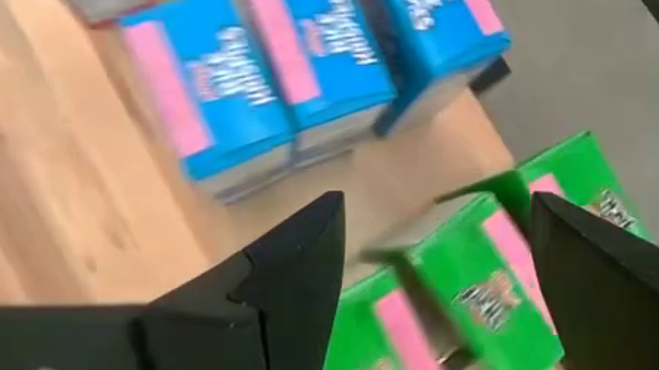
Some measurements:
What distance is the blue cereal box seen at <191, 46> from the robot's fingertips?
A: 127 mm
B: 278 mm
A
